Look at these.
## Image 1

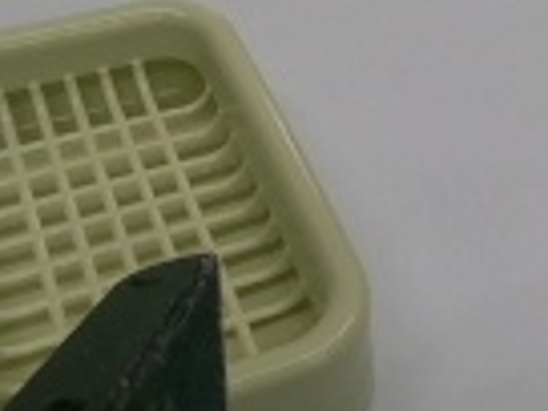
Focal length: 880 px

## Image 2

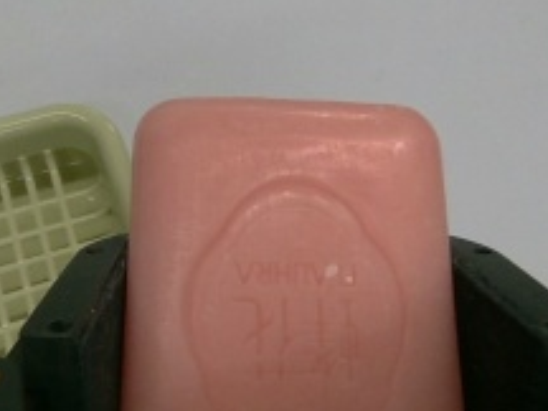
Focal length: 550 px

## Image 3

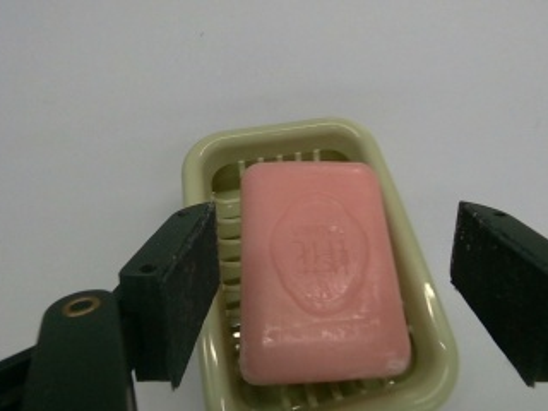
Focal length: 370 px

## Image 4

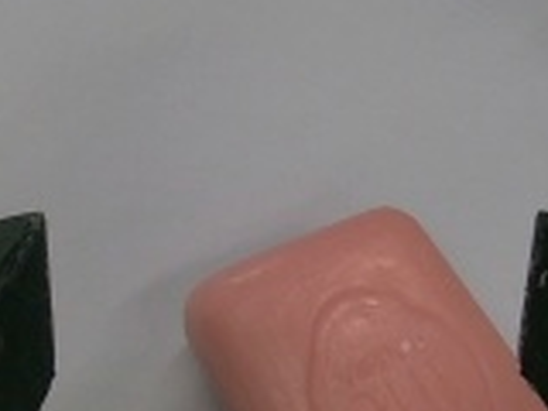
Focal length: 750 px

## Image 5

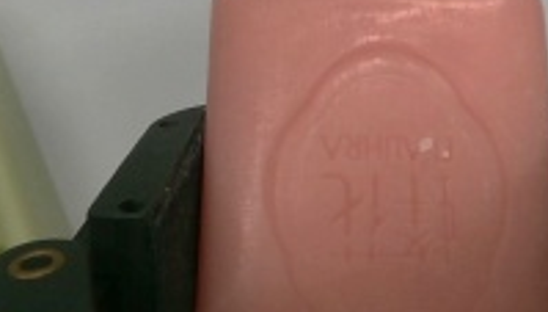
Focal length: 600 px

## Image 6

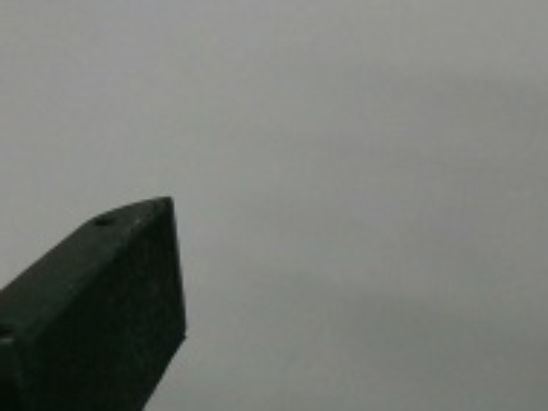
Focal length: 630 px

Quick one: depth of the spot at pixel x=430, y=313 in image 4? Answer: 15 centimetres
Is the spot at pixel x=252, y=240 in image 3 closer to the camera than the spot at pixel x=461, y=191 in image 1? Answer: yes
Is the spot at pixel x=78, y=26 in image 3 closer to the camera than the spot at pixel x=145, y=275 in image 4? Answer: no
